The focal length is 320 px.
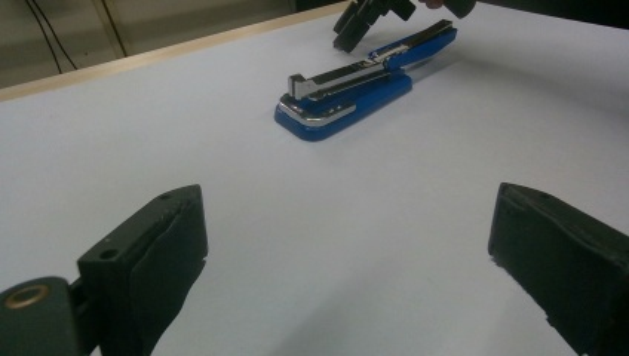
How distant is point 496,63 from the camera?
1.169 ft

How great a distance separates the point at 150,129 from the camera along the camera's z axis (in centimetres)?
26.7

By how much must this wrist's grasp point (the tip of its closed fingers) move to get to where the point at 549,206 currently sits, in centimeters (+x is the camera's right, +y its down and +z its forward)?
(4.7, -0.1, -3.7)

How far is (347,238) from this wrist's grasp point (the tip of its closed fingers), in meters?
0.077

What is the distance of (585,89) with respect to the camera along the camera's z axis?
1.029 feet

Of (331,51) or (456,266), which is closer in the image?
(456,266)

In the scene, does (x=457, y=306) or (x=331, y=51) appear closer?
(x=457, y=306)

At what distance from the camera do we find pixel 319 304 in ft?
0.513

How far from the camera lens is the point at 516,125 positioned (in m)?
0.269

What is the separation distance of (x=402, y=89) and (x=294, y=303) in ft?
0.731

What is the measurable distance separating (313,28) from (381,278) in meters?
0.376

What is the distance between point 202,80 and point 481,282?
30.2cm

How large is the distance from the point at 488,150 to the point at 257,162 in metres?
0.175

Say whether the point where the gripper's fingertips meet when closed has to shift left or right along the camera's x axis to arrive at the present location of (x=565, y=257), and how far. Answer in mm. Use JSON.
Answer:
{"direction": "right", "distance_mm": 45}

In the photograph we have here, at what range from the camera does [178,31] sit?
140.9 centimetres

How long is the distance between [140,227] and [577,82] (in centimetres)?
41.1

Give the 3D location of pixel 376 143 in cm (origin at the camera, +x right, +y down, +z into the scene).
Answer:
(4.8, -2.7, 25.1)

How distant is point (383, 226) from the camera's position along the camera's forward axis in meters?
0.191

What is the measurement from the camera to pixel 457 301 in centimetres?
15.7

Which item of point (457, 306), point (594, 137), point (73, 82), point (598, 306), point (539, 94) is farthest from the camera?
point (73, 82)

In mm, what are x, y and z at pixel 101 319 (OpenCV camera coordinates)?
(-41, 27, 62)

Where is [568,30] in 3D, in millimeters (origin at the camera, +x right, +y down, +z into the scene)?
(343, -200, 431)

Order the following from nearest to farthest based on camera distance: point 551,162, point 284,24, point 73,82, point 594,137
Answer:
point 551,162 < point 594,137 < point 73,82 < point 284,24

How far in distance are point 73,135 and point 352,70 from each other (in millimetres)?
237

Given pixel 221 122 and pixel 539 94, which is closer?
pixel 221 122

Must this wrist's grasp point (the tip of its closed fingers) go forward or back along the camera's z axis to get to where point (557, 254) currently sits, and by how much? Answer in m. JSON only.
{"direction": "back", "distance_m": 0.042}

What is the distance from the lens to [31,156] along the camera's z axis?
24.2 centimetres
